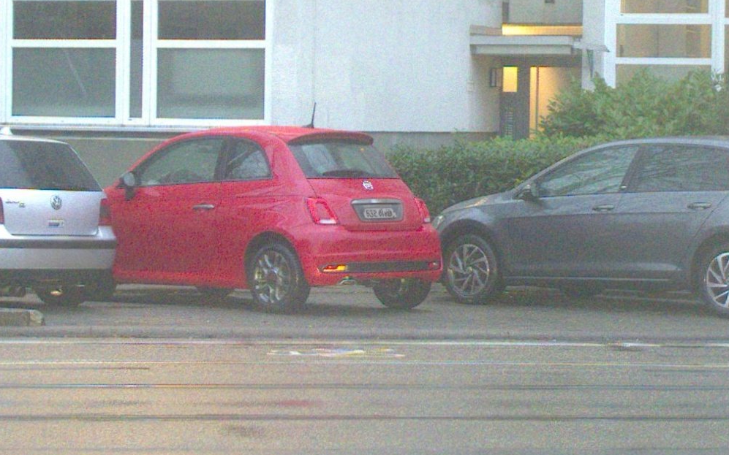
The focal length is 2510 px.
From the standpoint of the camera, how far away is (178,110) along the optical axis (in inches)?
1114

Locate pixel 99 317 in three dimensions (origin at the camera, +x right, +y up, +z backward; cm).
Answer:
(-205, -69, -1932)

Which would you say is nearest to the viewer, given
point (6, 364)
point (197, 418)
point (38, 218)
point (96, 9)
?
point (197, 418)

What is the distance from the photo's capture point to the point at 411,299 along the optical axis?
817 inches

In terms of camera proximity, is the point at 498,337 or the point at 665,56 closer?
the point at 498,337

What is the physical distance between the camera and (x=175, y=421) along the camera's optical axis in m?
12.9

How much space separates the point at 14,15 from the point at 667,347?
52.9ft

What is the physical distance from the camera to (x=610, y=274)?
815 inches

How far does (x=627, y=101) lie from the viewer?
31142 mm

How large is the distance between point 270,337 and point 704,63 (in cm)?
1647

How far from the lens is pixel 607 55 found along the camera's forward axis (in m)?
33.6

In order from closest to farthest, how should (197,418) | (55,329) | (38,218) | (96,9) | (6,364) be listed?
(197,418) < (6,364) < (55,329) < (38,218) < (96,9)

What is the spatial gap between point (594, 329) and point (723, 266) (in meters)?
1.52

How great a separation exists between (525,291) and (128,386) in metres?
7.71

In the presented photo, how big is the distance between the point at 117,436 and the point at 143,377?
272 cm

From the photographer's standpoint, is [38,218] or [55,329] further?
[38,218]

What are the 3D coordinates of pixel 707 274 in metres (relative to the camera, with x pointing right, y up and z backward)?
(2.74, -0.38, -20.07)

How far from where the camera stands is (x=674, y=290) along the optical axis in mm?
20252

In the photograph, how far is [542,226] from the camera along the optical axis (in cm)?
2109

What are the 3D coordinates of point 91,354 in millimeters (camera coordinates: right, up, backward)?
(-1809, -837, -16562)

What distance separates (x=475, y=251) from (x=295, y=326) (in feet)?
9.08

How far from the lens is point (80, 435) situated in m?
12.1

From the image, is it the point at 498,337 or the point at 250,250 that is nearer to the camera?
the point at 498,337
